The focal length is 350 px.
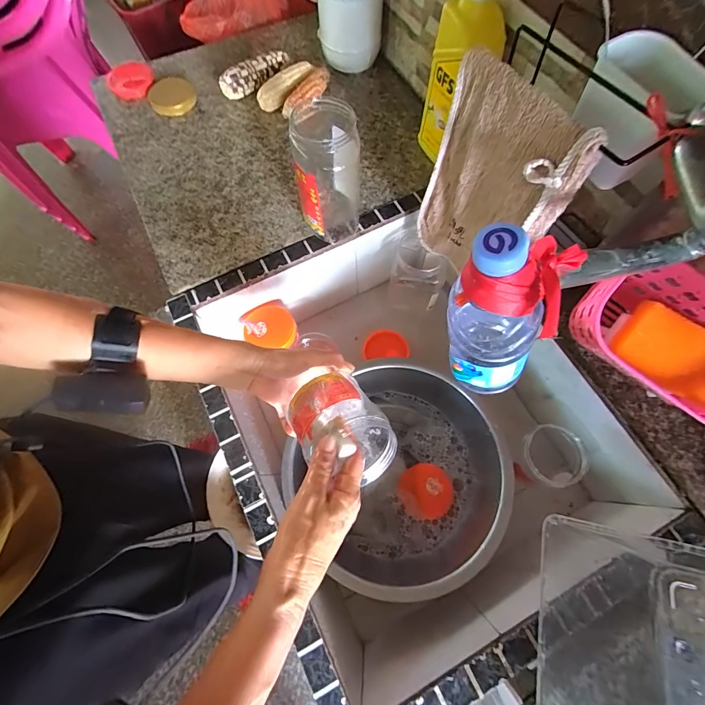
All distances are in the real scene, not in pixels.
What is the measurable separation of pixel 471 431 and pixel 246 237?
0.526 meters

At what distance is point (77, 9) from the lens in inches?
37.00

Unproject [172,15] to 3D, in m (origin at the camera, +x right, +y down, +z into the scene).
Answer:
(-0.524, -0.982, 1.028)

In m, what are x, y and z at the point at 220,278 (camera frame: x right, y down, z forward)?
(-0.213, -0.119, 0.568)

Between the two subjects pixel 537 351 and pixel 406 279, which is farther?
pixel 406 279

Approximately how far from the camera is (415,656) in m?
0.454

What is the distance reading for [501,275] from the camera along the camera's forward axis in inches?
8.29

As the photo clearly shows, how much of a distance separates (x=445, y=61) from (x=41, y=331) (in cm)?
60.2

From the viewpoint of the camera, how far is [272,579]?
9.86 inches

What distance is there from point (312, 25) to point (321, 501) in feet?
3.186

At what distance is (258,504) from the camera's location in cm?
45.6

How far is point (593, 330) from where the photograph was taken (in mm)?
390

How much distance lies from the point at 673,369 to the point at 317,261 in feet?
1.669

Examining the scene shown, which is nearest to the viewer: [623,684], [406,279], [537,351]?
[623,684]

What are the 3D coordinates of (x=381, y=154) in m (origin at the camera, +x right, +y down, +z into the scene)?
(0.054, -0.368, 0.657)

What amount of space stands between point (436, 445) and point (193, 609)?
437 millimetres

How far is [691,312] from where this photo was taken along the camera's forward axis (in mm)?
391

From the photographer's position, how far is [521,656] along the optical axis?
0.397m

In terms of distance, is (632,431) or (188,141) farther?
(188,141)

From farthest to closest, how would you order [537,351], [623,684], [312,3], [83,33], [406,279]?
1. [83,33]
2. [312,3]
3. [406,279]
4. [537,351]
5. [623,684]

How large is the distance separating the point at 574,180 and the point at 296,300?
0.471 m

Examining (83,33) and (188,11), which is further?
(83,33)

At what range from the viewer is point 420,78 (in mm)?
679
